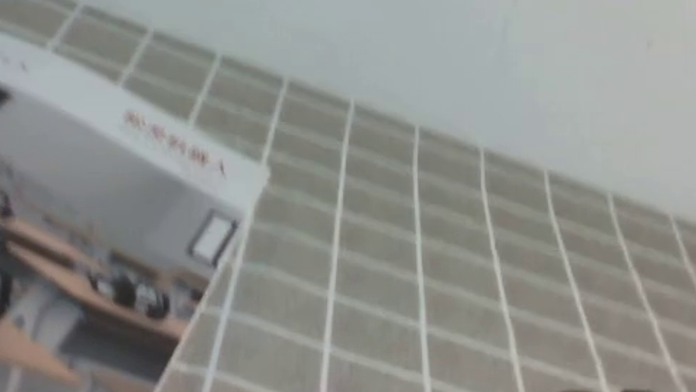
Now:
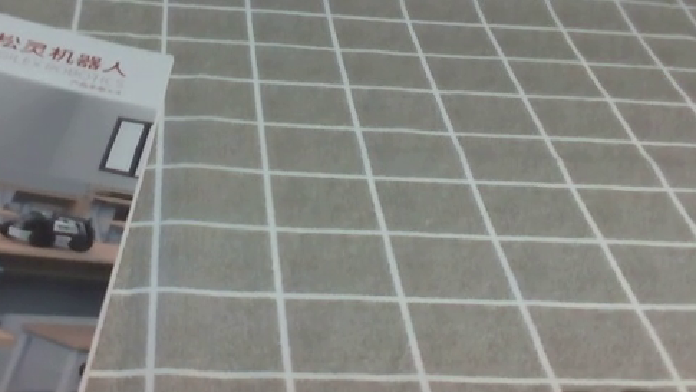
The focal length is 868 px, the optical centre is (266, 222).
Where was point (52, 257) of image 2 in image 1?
[129, 318]
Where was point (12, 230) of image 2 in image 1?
[100, 284]
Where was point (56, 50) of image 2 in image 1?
[173, 140]
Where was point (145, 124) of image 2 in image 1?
[233, 222]
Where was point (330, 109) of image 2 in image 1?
[400, 255]
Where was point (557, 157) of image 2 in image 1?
[599, 357]
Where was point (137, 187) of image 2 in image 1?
[214, 276]
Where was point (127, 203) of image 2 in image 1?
[202, 288]
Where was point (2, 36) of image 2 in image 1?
[131, 115]
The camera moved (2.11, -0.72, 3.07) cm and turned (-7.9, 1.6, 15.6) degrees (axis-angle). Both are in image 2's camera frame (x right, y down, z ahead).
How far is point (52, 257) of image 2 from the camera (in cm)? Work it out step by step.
In image 1: (129, 318)
Lens distortion: small
With the camera's turn undone = (129, 318) rotated by (7.9, -1.6, -15.6) degrees = (120, 236)
Disparity in x = 120 − 52 = 68 px
Pixels from centre = 120 − 266 = -146 px
Depth = (focal length × move right − pixels from centre × move ahead) / disparity = (868 × 2.11 − (-146) × 3.07) / 68 = (1831.48 − (-448.22)) / 68 = 2279.7 / 68 = 33.5 cm
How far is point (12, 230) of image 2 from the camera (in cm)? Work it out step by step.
In image 1: (100, 284)
Lens distortion: small
With the camera's turn undone = (100, 284) rotated by (7.9, -1.6, -15.6) degrees = (82, 211)
Disparity in x = 82 − 12 = 70 px
Pixels from centre = 82 − 266 = -184 px
Depth = (focal length × move right − pixels from centre × move ahead) / disparity = (868 × 2.11 − (-184) × 3.07) / 70 = (1831.48 − (-564.88)) / 70 = 2396.36 / 70 = 34.2 cm
